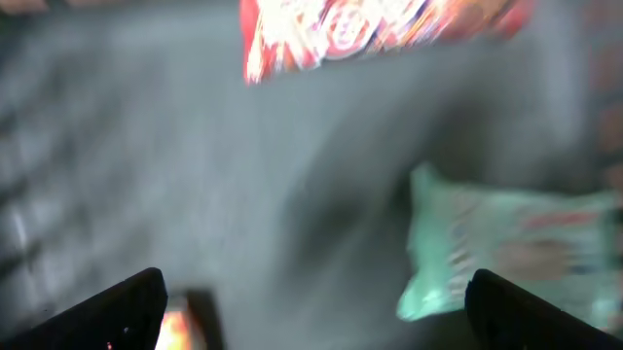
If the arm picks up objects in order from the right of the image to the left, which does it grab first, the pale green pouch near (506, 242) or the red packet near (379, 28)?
the pale green pouch
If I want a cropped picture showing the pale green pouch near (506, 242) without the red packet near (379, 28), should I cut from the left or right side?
left
